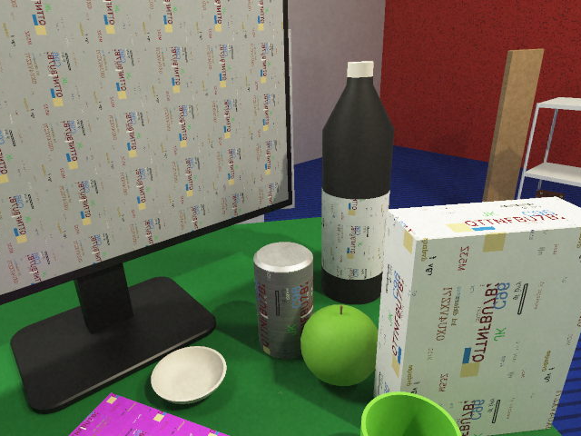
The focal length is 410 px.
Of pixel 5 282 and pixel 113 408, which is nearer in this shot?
pixel 113 408

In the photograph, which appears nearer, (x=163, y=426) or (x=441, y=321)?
(x=441, y=321)

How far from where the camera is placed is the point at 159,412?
0.366 m

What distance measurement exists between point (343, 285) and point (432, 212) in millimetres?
250

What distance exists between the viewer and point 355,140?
47.7cm

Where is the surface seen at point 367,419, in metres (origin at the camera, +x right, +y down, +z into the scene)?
(0.059, 0.154, 0.314)

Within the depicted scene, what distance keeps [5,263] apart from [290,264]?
29.2 centimetres

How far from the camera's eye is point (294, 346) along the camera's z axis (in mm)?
460

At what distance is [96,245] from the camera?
461 millimetres

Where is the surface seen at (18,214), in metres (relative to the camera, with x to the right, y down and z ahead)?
(-0.275, -0.003, 0.399)

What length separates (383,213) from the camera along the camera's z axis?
20.74 inches

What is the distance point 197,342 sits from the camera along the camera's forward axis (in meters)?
0.498

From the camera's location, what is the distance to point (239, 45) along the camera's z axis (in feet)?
1.681

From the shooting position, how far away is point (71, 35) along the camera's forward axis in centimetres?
38.7

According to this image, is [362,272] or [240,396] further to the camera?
[362,272]

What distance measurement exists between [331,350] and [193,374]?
0.160 m

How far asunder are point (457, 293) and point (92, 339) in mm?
421
